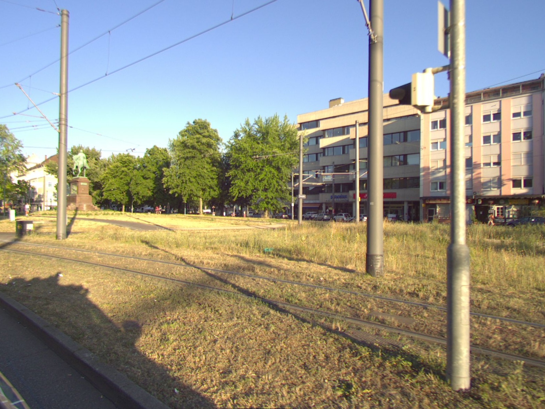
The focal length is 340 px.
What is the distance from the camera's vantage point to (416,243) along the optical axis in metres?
12.7

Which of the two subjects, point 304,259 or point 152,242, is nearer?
point 304,259

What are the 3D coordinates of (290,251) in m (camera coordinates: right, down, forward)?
(0.62, 1.63, 12.28)

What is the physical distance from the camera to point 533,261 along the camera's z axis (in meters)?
9.91

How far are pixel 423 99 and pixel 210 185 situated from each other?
54.8 meters

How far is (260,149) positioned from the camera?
48.3m

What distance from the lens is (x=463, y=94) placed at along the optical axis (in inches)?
107

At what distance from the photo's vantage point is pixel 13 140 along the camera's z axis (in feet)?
237

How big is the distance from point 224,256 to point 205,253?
1064 millimetres

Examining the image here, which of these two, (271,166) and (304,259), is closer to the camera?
(304,259)

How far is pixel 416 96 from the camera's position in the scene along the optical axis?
288 centimetres

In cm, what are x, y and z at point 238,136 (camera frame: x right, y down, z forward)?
(-538, -1045, 5388)

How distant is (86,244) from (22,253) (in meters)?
3.51

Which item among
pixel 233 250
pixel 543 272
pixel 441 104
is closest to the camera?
pixel 441 104

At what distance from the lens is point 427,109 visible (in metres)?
2.94

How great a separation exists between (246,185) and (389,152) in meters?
27.2

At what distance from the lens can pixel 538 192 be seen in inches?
1694

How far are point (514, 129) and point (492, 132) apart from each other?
236 centimetres

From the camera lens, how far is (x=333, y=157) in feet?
240

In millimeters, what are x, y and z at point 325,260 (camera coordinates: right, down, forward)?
(1507, 1574, 9899)

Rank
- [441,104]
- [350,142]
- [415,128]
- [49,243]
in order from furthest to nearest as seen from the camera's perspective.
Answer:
[350,142] → [415,128] → [49,243] → [441,104]

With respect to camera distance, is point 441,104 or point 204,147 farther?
point 204,147

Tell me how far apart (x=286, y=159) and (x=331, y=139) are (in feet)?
84.1
